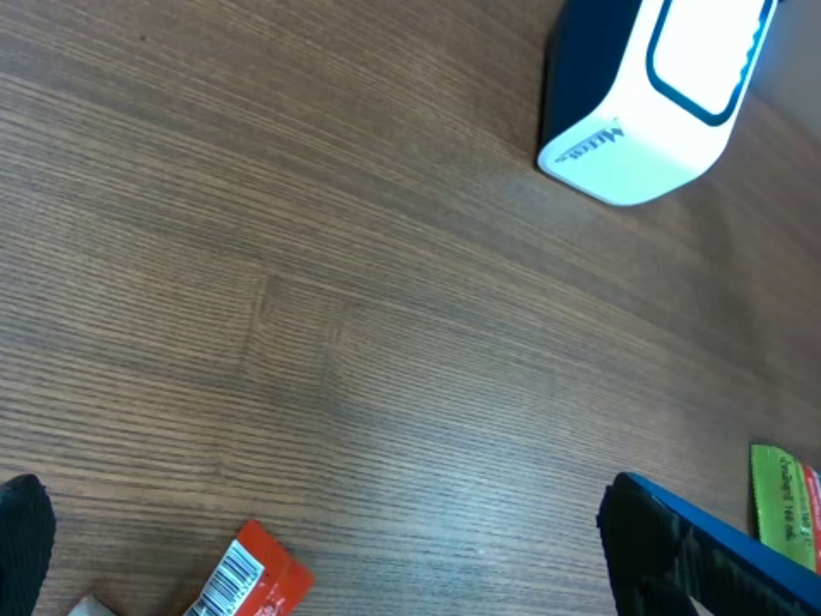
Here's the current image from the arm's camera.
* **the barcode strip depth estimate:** 20 centimetres
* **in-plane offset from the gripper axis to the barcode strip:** left by 3 centimetres, down by 10 centimetres
